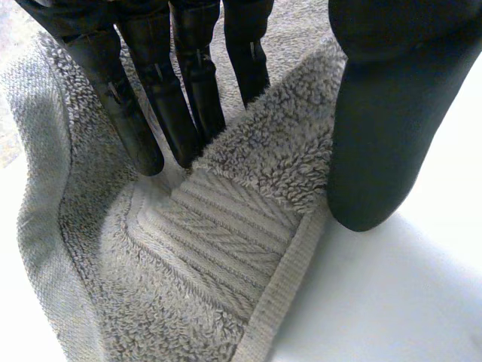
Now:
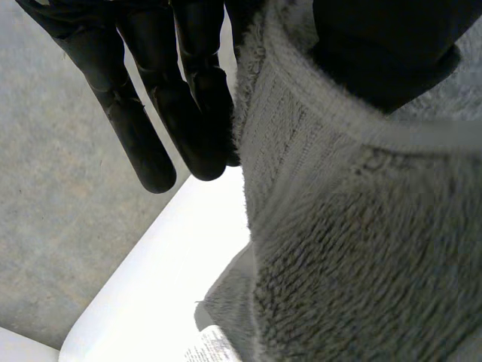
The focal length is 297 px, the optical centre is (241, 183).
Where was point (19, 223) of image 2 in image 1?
out of view
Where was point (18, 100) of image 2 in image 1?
out of view
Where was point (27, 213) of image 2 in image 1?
out of view
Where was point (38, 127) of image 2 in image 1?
out of view
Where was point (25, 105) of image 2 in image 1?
out of view
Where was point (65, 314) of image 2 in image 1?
out of view
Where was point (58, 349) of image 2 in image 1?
out of view
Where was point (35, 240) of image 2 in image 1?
out of view
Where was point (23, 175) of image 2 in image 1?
out of view
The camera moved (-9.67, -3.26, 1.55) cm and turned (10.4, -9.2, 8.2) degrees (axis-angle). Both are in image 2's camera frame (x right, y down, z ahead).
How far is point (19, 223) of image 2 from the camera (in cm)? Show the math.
Same point in image 1: out of view, so can't triangulate
Depth by eye ≈ 50.8 cm
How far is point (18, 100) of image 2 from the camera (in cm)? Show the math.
Same point in image 1: out of view, so can't triangulate
Depth by eye ≈ 49.4 cm
